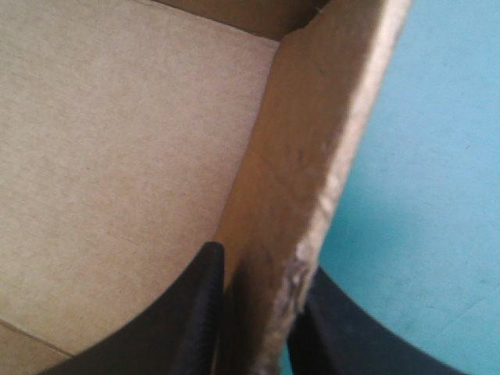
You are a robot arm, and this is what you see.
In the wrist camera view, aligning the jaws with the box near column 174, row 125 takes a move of 3.7 centimetres to the left and 2.8 centimetres up.
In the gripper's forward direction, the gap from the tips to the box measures 7.5 centimetres.
